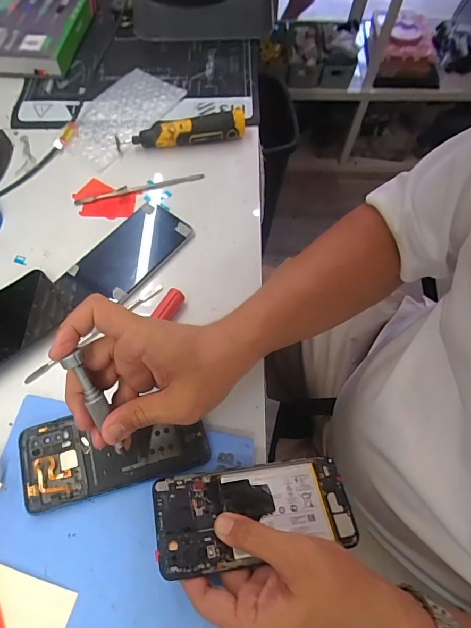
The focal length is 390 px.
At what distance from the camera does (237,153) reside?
52.3 cm

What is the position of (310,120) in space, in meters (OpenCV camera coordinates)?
(0.257, -0.677, 1.489)

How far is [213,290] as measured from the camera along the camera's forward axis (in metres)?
0.421

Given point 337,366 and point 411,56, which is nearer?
point 337,366

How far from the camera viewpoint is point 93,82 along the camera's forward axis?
1.959ft

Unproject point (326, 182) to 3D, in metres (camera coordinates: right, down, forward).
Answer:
(0.337, -0.489, 1.574)

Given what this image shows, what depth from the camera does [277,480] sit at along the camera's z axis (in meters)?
0.313

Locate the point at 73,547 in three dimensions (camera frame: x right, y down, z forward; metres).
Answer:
(-0.133, 0.192, 0.287)

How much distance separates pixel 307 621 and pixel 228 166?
47.5cm

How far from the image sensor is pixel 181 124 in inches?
19.88

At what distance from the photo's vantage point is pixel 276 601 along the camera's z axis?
0.234 m

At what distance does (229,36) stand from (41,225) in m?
0.425

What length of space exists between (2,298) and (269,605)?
0.370 m

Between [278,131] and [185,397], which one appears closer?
[185,397]

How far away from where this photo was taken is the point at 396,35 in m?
1.450

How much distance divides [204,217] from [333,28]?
1.273 m

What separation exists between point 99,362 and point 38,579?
181 millimetres

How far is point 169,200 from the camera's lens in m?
0.480

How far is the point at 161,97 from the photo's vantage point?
569mm

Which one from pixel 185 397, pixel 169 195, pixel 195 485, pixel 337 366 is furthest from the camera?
pixel 337 366

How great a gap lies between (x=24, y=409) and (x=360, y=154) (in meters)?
1.587

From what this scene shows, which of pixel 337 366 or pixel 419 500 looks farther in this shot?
pixel 337 366

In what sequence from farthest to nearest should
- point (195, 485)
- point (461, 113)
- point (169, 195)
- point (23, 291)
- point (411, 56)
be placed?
1. point (461, 113)
2. point (411, 56)
3. point (169, 195)
4. point (23, 291)
5. point (195, 485)
